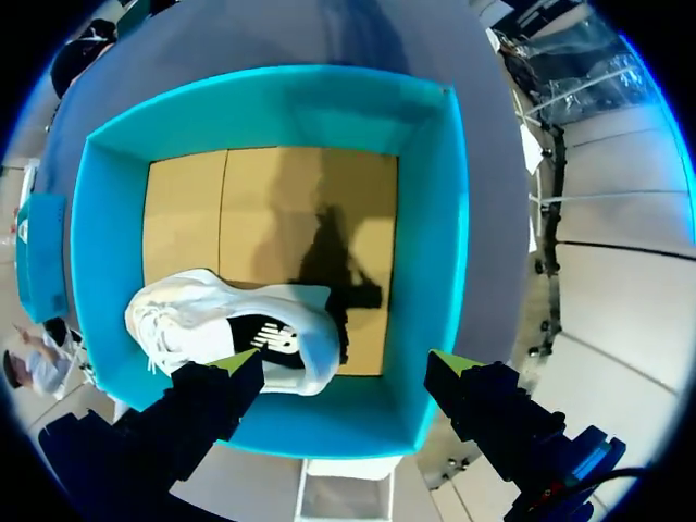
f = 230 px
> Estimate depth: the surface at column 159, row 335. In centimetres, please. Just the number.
16.7
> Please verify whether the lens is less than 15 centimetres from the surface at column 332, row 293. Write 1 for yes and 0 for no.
0
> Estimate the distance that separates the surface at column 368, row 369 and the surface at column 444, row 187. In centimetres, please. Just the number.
23.4
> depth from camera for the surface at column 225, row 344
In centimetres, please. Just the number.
15.8
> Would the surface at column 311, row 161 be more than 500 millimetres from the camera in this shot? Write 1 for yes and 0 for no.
0
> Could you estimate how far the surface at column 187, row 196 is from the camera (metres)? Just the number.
0.240
